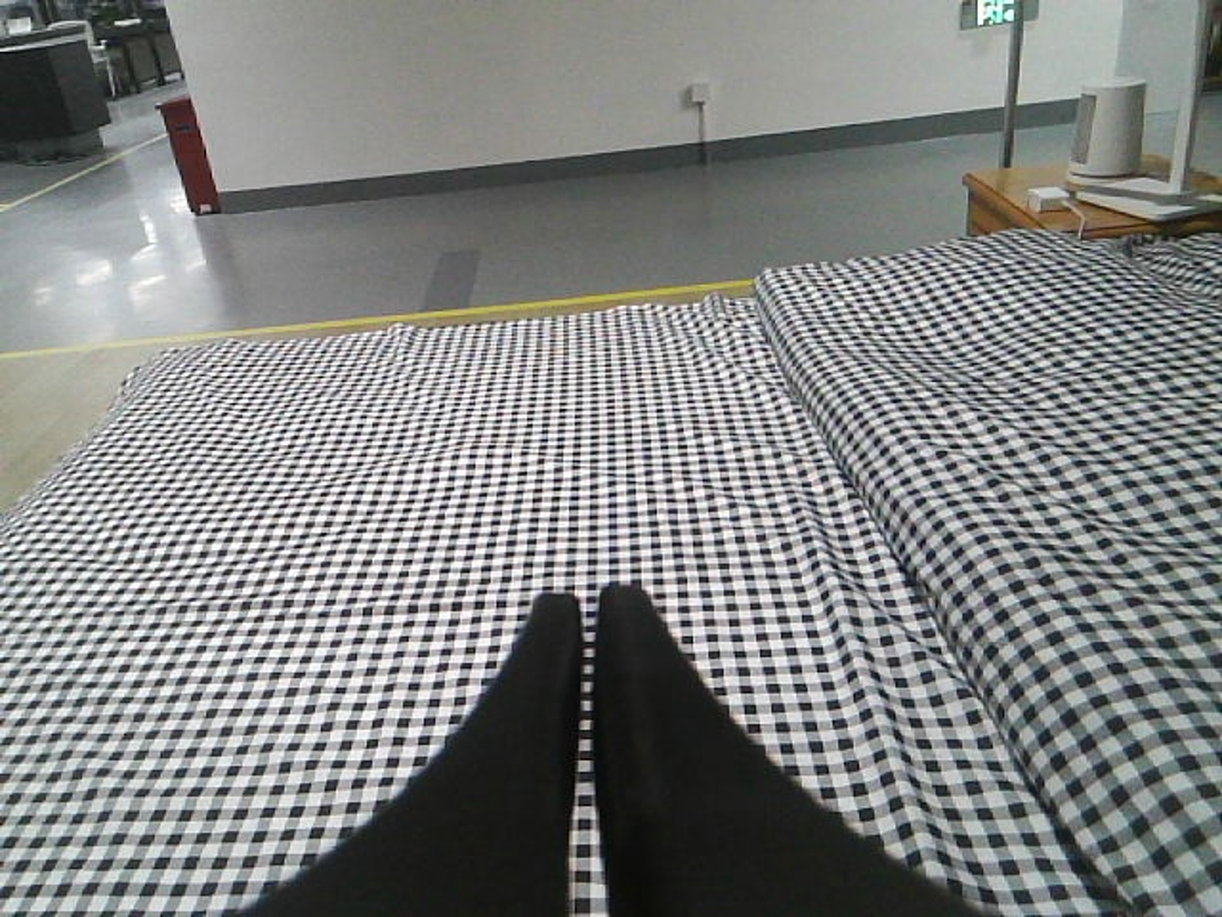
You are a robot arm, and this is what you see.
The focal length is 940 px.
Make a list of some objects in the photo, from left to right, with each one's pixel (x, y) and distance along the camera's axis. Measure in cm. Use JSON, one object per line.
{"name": "checkered tablecloth", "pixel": [241, 616], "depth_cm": 89.0}
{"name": "checkered tablecloth", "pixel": [1032, 423], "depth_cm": 91.5}
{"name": "white cylindrical container", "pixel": [1110, 113], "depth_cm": 181.0}

